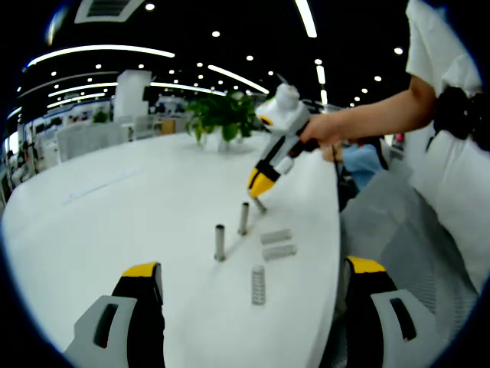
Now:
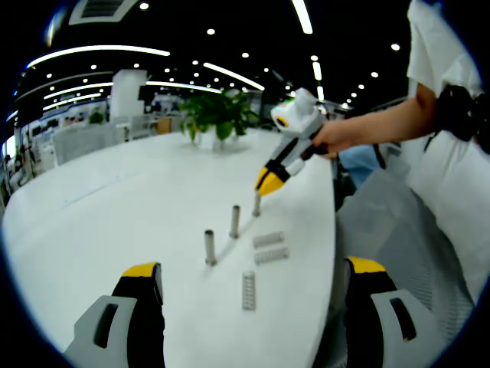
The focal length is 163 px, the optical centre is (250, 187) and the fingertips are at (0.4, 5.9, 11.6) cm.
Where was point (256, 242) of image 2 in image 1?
[263, 239]
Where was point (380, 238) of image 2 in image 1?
[383, 238]
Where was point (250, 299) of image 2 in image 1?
[260, 293]
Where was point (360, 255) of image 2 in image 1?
[361, 255]
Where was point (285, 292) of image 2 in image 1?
[294, 287]
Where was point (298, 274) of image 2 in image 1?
[305, 270]
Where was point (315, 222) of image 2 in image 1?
[320, 221]
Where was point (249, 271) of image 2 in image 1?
[258, 266]
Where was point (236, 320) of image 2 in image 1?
[245, 316]
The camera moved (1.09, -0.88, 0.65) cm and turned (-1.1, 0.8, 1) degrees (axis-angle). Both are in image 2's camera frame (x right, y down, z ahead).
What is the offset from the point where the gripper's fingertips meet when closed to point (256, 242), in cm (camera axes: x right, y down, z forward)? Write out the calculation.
Match in image 1: (263, 239)
Lens distortion: small
Corrected for the turn = (263, 239) rotated by (1.1, -0.8, -1) degrees = (262, 235)
Disparity in y = 235 − 242 = -7 px, too small to triangulate
Depth ≈ 24.9 cm
Right of the camera ≈ 0.9 cm
Down from the camera ≈ 8.8 cm
Offset = (right, down, depth) − fingertips = (0.9, 8.8, 24.9) − (0.4, 5.9, 11.6) = (0.5, 2.9, 13.3) cm
If I closed now, would that point be between the fingertips? no
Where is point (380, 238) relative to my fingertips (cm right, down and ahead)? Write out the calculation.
Match in image 1: (383, 238)
Lens distortion: too large to triangulate
Depth ≈ 20.2 cm
Right of the camera ≈ 22.2 cm
Down from the camera ≈ 8.7 cm
Offset = (right, down, depth) − fingertips = (22.2, 8.7, 20.2) − (0.4, 5.9, 11.6) = (21.8, 2.8, 8.6) cm
If I closed now, would that point be between the fingertips? no
